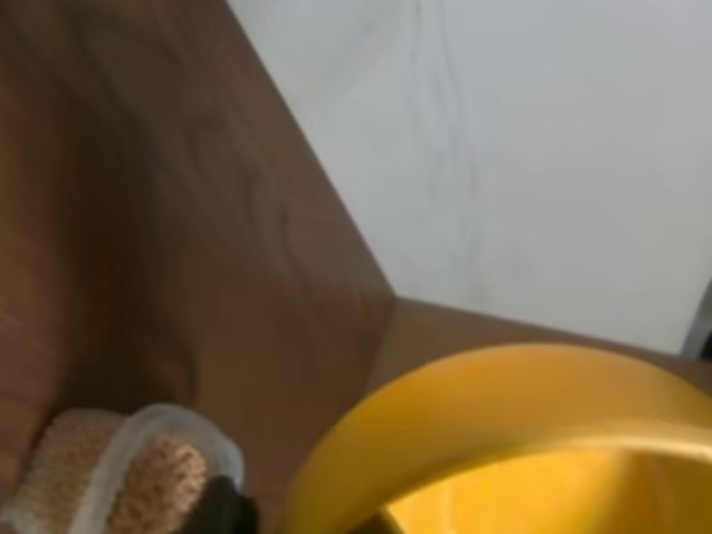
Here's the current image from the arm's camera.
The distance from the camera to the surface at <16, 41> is 35 cm.
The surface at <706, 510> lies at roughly 12 cm from the camera.
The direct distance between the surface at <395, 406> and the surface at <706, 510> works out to 6 cm.
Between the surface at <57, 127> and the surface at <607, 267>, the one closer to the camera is the surface at <57, 127>.
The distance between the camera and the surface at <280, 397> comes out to 75 cm.
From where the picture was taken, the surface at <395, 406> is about 9 cm away.
